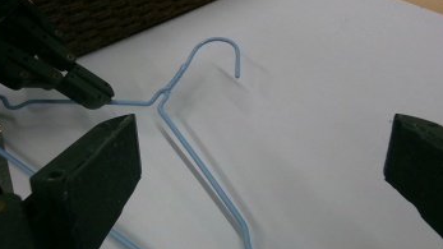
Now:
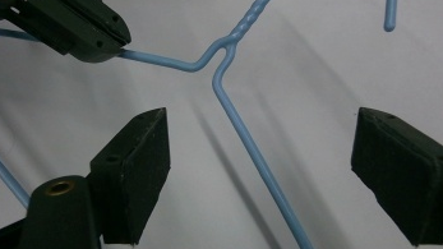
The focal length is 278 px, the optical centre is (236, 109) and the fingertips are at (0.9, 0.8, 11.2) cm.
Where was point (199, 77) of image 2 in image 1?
[152, 108]
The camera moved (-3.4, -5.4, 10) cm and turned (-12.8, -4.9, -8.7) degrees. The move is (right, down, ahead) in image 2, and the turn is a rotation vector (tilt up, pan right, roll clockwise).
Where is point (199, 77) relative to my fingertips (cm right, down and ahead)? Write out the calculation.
Match in image 1: (152, 108)
Lens distortion: small
With the camera's turn undone = (152, 108) rotated by (12.8, 4.9, 8.7) degrees = (181, 35)
Shift in y = 35 - 77 = -42 px
Pixels from centre = 35 - 109 = -74 px
Depth = (focal length * move down - pixels from centre * move ahead) / shift = (278 * (-5.4) - (-74) * 10) / (-42) = (-1501.2 - (-740)) / (-42) = -761.2 / (-42) = 18.1 cm
Right of the camera = (x - centre x) * depth / focal length = (199 - 236) * 18.1 / 278 = -2.4 cm
Down from the camera = (y - centre y) * depth / focal length = (77 - 109) * 18.1 / 278 = -2.1 cm
From the fingertips = (right, down, depth) - fingertips = (-2.4, -2.1, 18.1) - (0.9, 0.8, 11.2) = (-3.3, -2.9, 6.9) cm
Between the fingers? no
